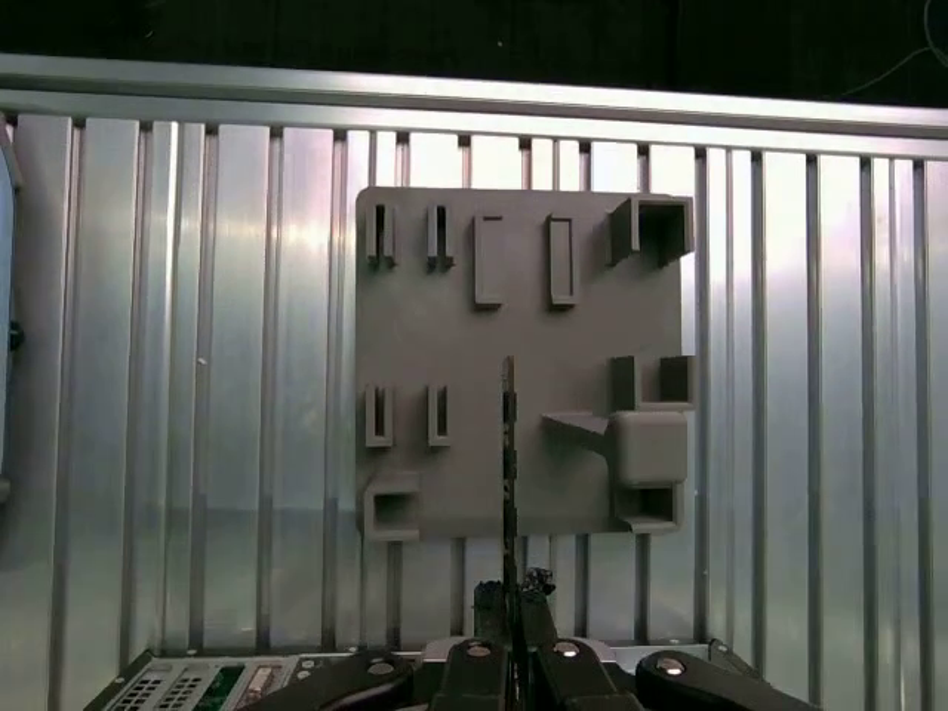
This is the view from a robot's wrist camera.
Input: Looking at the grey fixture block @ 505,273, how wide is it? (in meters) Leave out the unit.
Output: 0.200
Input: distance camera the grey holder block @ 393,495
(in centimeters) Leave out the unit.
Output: 34.5
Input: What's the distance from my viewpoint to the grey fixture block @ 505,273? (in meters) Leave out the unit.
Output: 0.368
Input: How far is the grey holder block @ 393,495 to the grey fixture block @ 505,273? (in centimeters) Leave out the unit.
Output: 15.2
